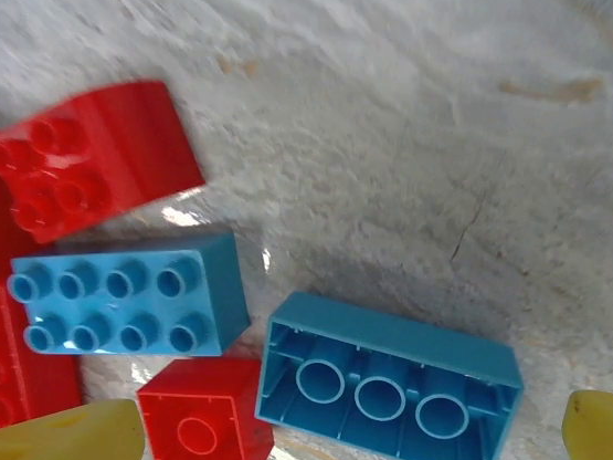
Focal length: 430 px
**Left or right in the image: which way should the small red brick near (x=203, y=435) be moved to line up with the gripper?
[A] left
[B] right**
[B]

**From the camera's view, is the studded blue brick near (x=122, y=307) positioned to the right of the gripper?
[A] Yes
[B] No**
[B]

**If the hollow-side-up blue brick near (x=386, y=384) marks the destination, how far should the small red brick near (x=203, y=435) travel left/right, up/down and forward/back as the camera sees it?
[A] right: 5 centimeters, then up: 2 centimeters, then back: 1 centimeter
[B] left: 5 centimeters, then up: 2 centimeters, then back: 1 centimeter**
[A]

